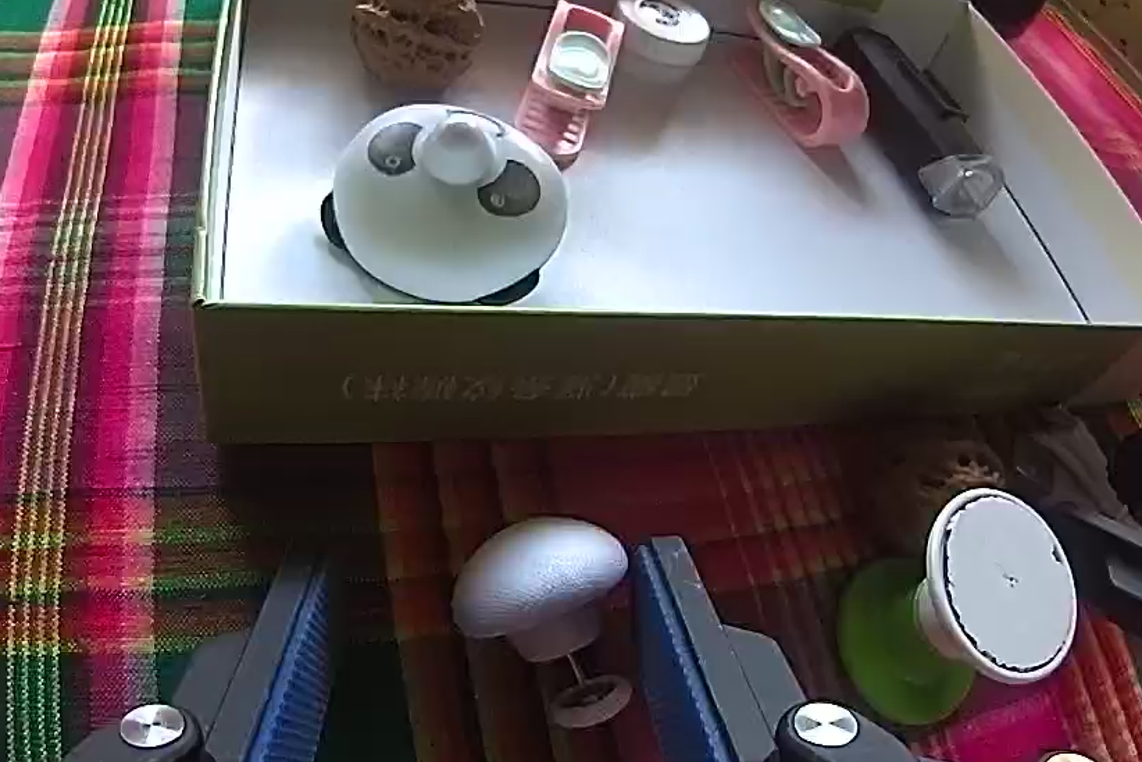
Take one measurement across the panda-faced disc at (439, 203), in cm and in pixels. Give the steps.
True size ≈ 4.5 cm
Endpoints: (335, 167), (558, 246)
Apparent size = √((558 − 335)² + (246 − 167)²) = 237 px
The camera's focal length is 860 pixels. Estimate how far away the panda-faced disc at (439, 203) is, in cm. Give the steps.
Distance from the camera = focal length × true size ÷ apparent size = 860 × 4.5 ÷ 237 = 16.3 cm
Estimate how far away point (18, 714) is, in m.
0.10
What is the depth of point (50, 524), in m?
0.12
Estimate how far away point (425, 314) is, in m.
0.12
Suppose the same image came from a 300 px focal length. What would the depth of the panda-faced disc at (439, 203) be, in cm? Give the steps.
Distance from the camera = focal length × true size ÷ apparent size = 300 × 4.5 ÷ 237 = 5.7 cm
